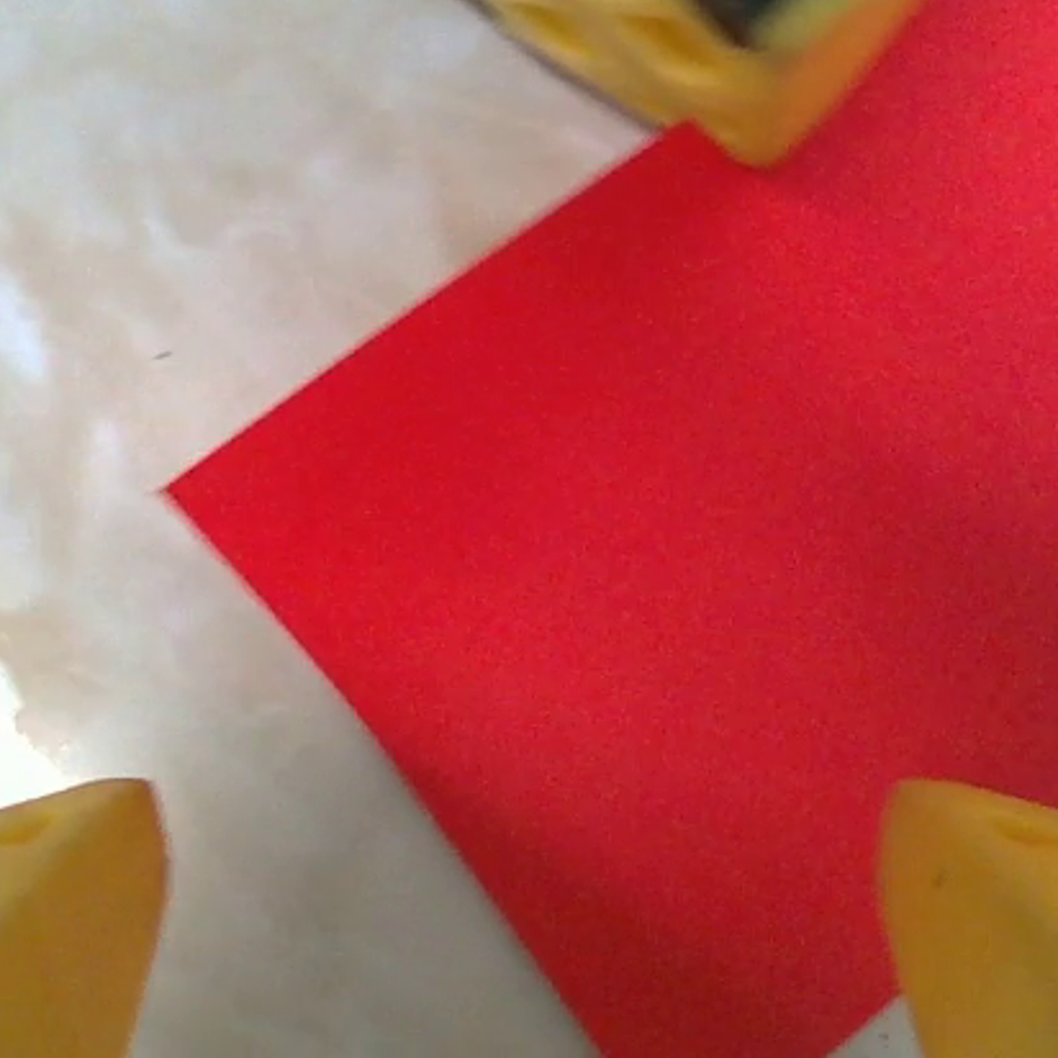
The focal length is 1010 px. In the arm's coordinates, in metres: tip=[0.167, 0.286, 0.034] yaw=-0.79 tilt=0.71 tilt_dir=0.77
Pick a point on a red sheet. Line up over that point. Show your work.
Red sheet: pixel (910, 453)
Going straight down, the gripper lands at: (521, 808)
Offset right in the image ≈ 0.050 m
Offset up in the image ≈ 0.043 m
Image right, in the arm's axes = (cos(yaw), sin(yaw)) = (cos(-0.79), sin(-0.79)) = (0.704, -0.710)
Image up, in the arm's axes = (-sin(yaw), cos(yaw)) = (0.710, 0.704)
Move = offset right × image right + offset up × image up = 0.050 × (0.704, -0.710) + 0.043 × (0.710, 0.704) = (0.066, -0.005) m
Goal = tip + move = (0.167, 0.286) + (0.066, -0.005) = (0.233, 0.281) m
Distance to move = √(0.066² + (-0.005)²) = 0.066 m
Lined up already (within 0.02 m)? 0.066 ≥ 0.02, so no
